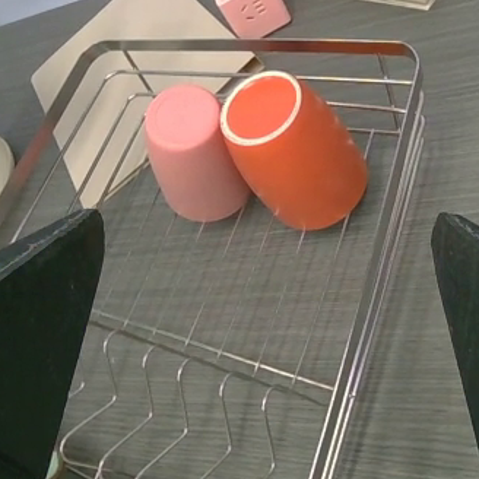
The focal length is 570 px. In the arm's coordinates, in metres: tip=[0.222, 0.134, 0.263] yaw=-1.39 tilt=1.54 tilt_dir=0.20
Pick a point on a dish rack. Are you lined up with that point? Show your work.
Dish rack: pixel (232, 327)
Spot straight below the gripper: (463, 432)
Offset right in the image ≈ -0.155 m
Offset up in the image ≈ 0.088 m
Image right, in the arm's axes = (cos(yaw), sin(yaw)) = (cos(-1.39), sin(-1.39)) = (0.180, -0.984)
Image up, in the arm's axes = (-sin(yaw), cos(yaw)) = (0.984, 0.180)
Move = offset right × image right + offset up × image up = -0.155 × (0.180, -0.984) + 0.088 × (0.984, 0.180) = (0.059, 0.168) m
Goal = tip + move = (0.222, 0.134) + (0.059, 0.168) = (0.281, 0.302) m
Length of the move = √(0.059² + 0.168²) = 0.178 m
Lined up (within 0.02 m)? 0.178 ≥ 0.02, so no
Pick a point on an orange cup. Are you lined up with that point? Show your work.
Orange cup: pixel (297, 156)
Spot straight below the gripper: (463, 432)
Offset right in the image ≈ -0.053 m
Offset up in the image ≈ 0.146 m
Image right, in the arm's axes = (cos(yaw), sin(yaw)) = (cos(-1.39), sin(-1.39)) = (0.180, -0.984)
Image up, in the arm's axes = (-sin(yaw), cos(yaw)) = (0.984, 0.180)
Move = offset right × image right + offset up × image up = -0.053 × (0.180, -0.984) + 0.146 × (0.984, 0.180) = (0.134, 0.078) m
Goal = tip + move = (0.222, 0.134) + (0.134, 0.078) = (0.356, 0.212) m
Length of the move = √(0.134² + 0.078²) = 0.155 m
Lined up (within 0.02 m)? 0.155 ≥ 0.02, so no
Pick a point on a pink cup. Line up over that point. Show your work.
Pink cup: pixel (203, 186)
Spot straight below the gripper: (463, 432)
Offset right in the image ≈ -0.138 m
Offset up in the image ≈ 0.164 m
Image right, in the arm's axes = (cos(yaw), sin(yaw)) = (cos(-1.39), sin(-1.39)) = (0.180, -0.984)
Image up, in the arm's axes = (-sin(yaw), cos(yaw)) = (0.984, 0.180)
Move = offset right × image right + offset up × image up = -0.138 × (0.180, -0.984) + 0.164 × (0.984, 0.180) = (0.137, 0.165) m
Goal = tip + move = (0.222, 0.134) + (0.137, 0.165) = (0.359, 0.299) m
Length of the move = √(0.137² + 0.165²) = 0.214 m
Lined up before moving (within 0.02 m)? 0.214 ≥ 0.02, so no
